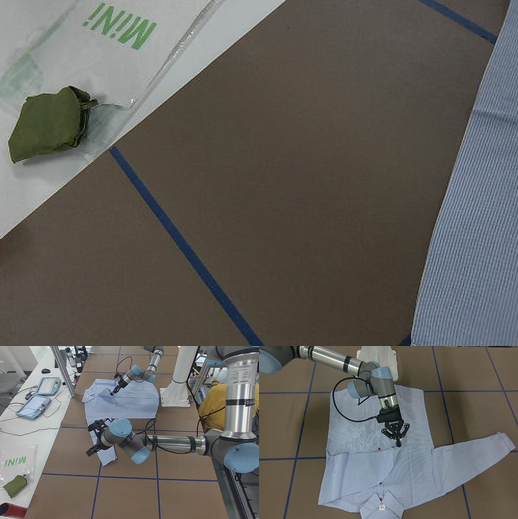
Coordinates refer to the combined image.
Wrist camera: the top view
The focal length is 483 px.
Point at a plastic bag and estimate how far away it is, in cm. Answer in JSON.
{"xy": [131, 24], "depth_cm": 84.9}
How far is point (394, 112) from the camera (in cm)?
52.3
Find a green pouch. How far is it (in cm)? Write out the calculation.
Pixel: (52, 122)
Edges: (11, 132), (89, 112)
Size in the image = √((89 - 11)² + (132 - 112)²) = 81 px
Real size ≈ 12.4 cm
Depth = focal length · real size / size in the image = 483 · 12.4 / 81 = 73.9 cm
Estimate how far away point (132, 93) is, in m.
0.774
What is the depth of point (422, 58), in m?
0.545
